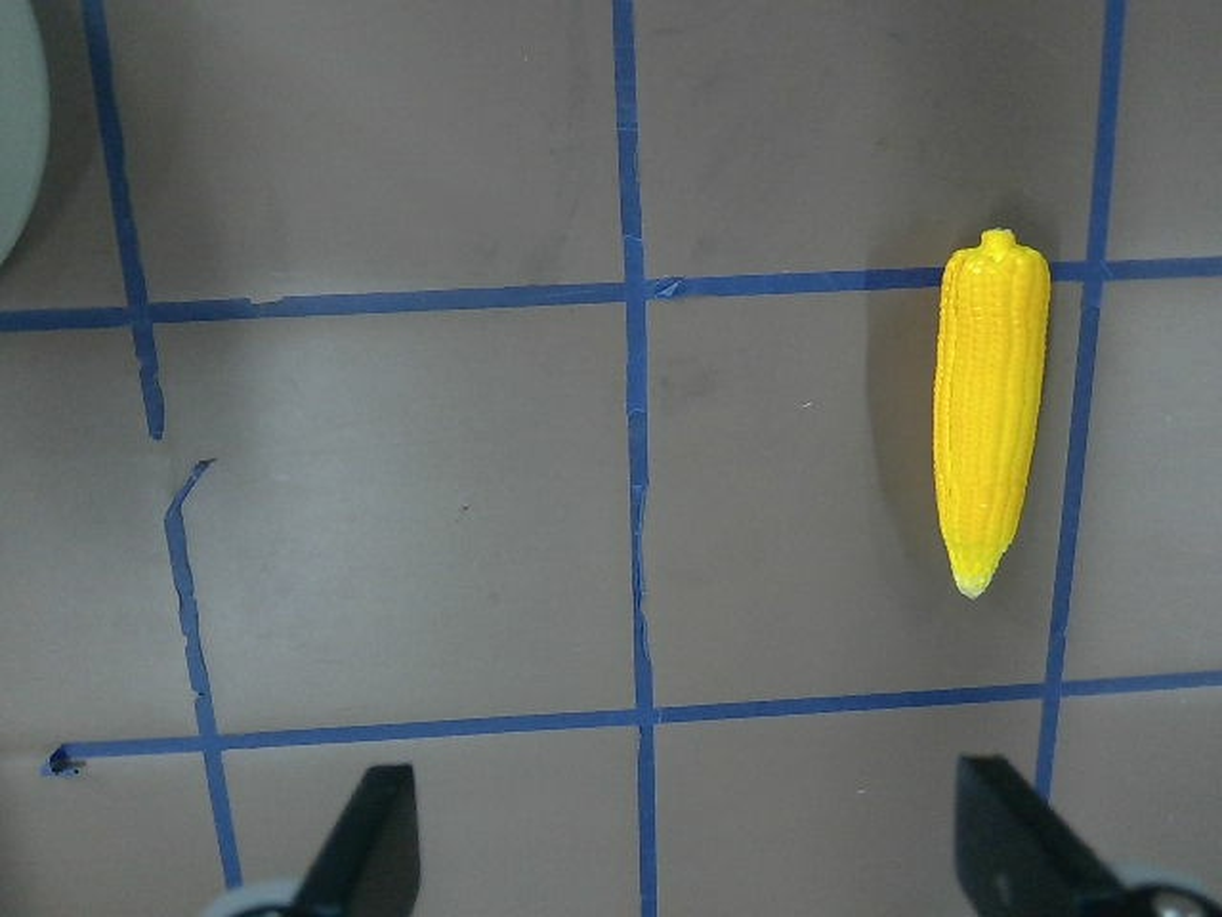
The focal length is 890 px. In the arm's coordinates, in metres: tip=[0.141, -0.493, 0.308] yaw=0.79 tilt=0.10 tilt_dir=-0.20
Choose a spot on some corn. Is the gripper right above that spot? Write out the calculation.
Corn: pixel (995, 285)
Going straight down, the gripper lands at: (609, 461)
Error right in the image: about 0.179 m
Error up in the image: about 0.087 m
Image right, in the arm's axes = (cos(yaw), sin(yaw)) = (cos(0.79), sin(0.79)) = (0.704, 0.710)
Image up, in the arm's axes = (-sin(yaw), cos(yaw)) = (-0.710, 0.704)
Move = error right * image right + error up * image up = 0.179 * (0.704, 0.710) + 0.087 * (-0.710, 0.704) = (0.064, 0.188) m
Goal = tip + move = (0.141, -0.493) + (0.064, 0.188) = (0.205, -0.305) m
Distance to move = sqrt(0.064^2 + 0.188^2) = 0.199 m
Lined up (within 0.02 m)? 0.199 >= 0.02, so no
